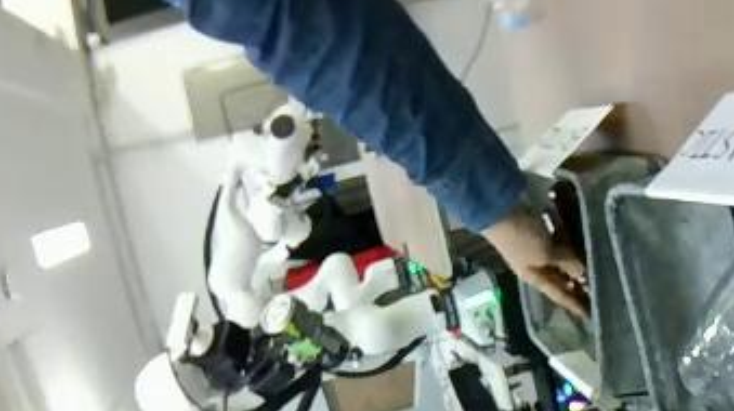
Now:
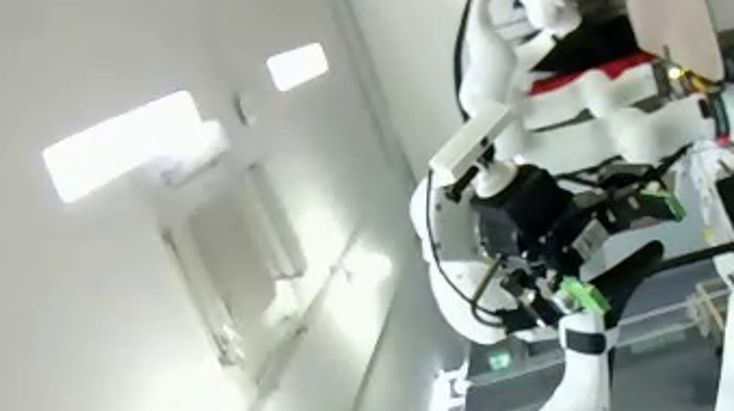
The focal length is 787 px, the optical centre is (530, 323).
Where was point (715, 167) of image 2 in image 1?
[449, 357]
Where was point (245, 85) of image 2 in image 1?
[11, 261]
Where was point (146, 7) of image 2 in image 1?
out of view
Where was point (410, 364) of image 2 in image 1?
out of view
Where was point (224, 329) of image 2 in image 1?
out of view
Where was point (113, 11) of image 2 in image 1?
out of view
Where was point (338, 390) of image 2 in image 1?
out of view
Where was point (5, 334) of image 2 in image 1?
out of view
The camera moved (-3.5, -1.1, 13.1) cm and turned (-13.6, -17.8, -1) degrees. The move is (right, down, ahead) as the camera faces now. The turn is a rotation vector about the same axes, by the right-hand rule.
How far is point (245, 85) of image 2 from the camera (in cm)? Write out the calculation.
Same point in image 1: (11, 261)
Lens distortion: too large to triangulate
Depth ≈ 326.4 cm
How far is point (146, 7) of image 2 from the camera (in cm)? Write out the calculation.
Same point in image 1: out of view, so can't triangulate
Depth ≈ 251.5 cm
